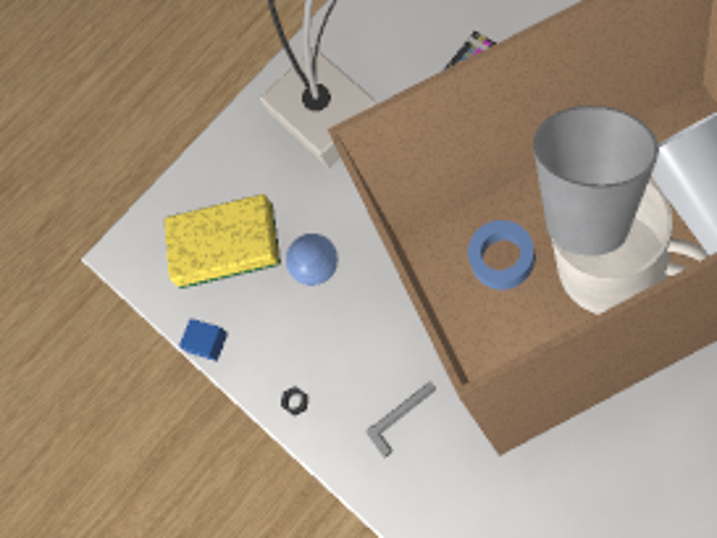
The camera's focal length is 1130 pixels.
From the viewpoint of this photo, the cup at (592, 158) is 0.798 meters away.
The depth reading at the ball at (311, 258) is 0.916 meters.
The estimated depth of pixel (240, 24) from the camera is 2.000 meters.
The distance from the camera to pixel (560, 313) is 0.895 meters.
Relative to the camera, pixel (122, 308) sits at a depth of 1.878 meters.
